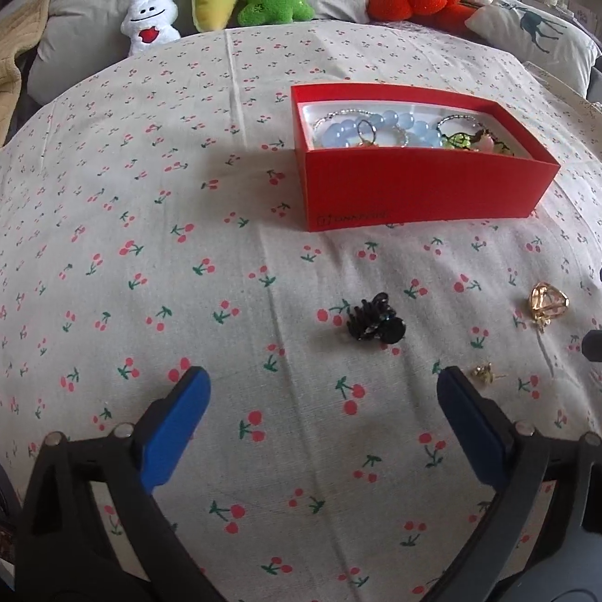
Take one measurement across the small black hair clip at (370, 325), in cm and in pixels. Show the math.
True size: about 2.2 cm
Edges: (353, 336), (395, 311)
Size in the image = sqrt((395 - 353)^2 + (336 - 311)^2) = 49 px
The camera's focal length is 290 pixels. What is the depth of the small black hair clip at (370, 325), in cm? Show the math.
Distance from the camera = focal length * true size / size in the image = 290 * 2.2 / 49 = 13.0 cm
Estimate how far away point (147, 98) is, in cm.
23.9
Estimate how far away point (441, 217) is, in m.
0.17
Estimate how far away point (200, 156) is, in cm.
18.6
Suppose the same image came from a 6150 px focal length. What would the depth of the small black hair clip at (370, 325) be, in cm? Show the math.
Distance from the camera = focal length * true size / size in the image = 6150 * 2.2 / 49 = 276.1 cm
